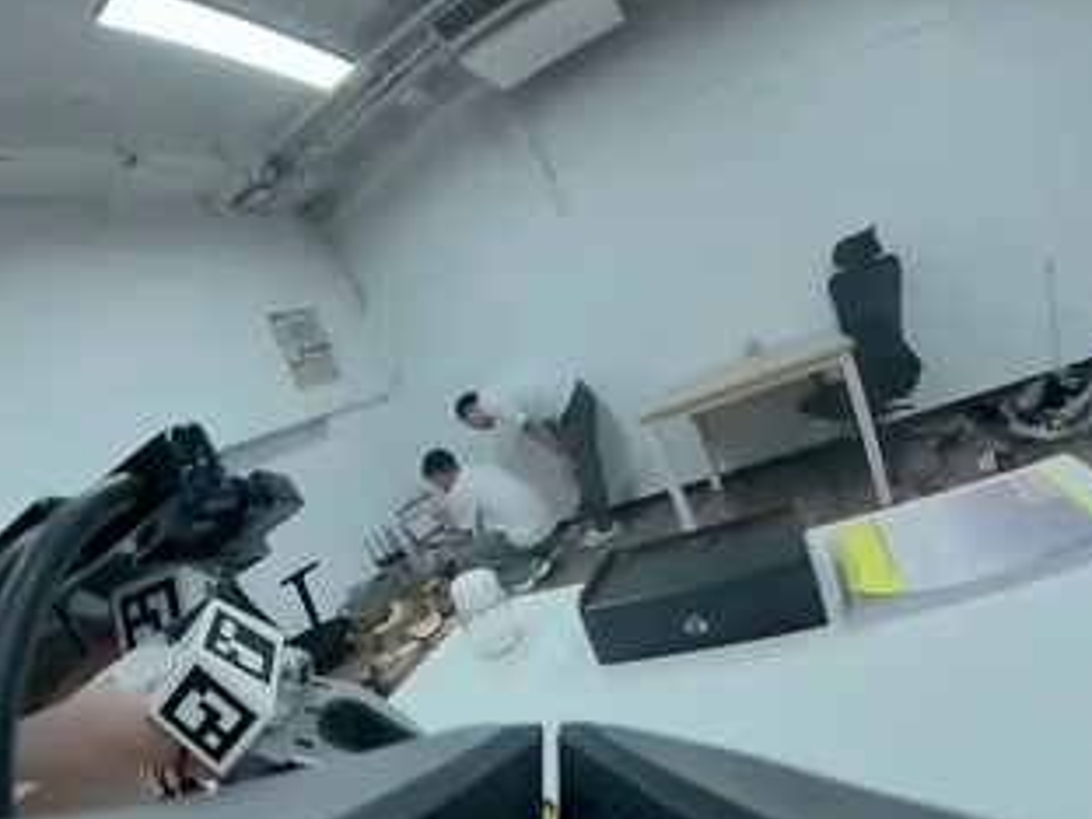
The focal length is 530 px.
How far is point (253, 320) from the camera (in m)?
3.008
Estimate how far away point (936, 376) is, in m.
2.593
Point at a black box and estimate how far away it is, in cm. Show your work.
Location: (705, 593)
Edge pixels: (583, 614), (809, 565)
Apparent span = √((809 - 583)² + (614 - 565)²) = 231 px
Actual span ≈ 23.2 cm
Distance = focal length · actual span / apparent span = 530 · 23.2 / 231 = 53.2 cm
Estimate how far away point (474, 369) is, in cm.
364.2
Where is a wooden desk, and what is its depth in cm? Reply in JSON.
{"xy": [750, 379], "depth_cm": 214.8}
